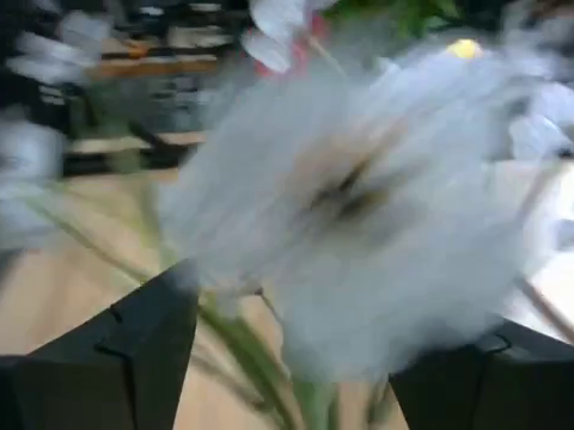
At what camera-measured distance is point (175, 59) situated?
155.8 cm

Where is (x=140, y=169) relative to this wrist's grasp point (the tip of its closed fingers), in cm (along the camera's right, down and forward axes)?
(-29.2, -10.9, 64.0)

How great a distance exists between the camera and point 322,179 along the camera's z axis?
0.069 m

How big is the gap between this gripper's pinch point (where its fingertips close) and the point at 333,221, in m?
0.045

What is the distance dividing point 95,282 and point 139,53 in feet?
4.594

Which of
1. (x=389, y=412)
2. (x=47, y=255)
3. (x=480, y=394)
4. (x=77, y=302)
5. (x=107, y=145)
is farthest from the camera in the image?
(x=107, y=145)

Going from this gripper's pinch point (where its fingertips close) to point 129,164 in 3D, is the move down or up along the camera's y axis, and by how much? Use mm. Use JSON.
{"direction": "up", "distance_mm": 119}

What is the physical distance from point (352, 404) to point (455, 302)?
335 millimetres

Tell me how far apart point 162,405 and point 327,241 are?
1.80 inches

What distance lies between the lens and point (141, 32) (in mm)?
1575

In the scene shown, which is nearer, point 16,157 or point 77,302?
point 77,302

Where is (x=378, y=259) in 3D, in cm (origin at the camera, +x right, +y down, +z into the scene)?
(1.5, 0.8, 6.8)

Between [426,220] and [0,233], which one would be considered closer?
[426,220]

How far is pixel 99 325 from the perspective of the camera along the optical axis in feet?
0.213

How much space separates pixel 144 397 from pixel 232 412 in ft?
1.078

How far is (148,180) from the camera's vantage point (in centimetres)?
71.6

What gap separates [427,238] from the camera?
0.220 feet

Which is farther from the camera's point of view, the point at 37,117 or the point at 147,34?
the point at 147,34

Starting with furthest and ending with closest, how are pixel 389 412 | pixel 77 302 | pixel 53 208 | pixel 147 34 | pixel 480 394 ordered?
pixel 147 34 → pixel 53 208 → pixel 77 302 → pixel 389 412 → pixel 480 394

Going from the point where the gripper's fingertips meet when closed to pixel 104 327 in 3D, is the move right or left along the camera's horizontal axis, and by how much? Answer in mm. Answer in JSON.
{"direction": "left", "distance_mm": 32}

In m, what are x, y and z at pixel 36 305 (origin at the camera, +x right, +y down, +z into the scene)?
(-0.305, 0.110, 0.446)

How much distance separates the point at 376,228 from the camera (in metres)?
0.068

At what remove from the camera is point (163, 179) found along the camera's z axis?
725 mm

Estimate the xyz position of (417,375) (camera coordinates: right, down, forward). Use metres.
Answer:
(0.026, 0.033, 0.081)

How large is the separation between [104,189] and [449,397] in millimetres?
717

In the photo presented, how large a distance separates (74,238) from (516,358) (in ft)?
2.010

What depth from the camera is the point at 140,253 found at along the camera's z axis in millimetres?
537
